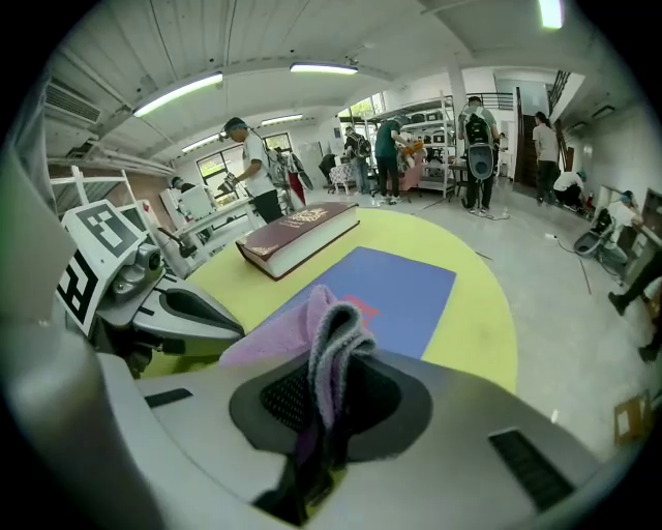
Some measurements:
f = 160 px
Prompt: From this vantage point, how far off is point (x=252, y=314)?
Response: I'd estimate 184 mm.

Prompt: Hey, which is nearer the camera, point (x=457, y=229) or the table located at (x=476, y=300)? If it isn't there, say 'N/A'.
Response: The table located at (x=476, y=300) sits closer.

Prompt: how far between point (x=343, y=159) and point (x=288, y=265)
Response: Looks like 4508 mm.

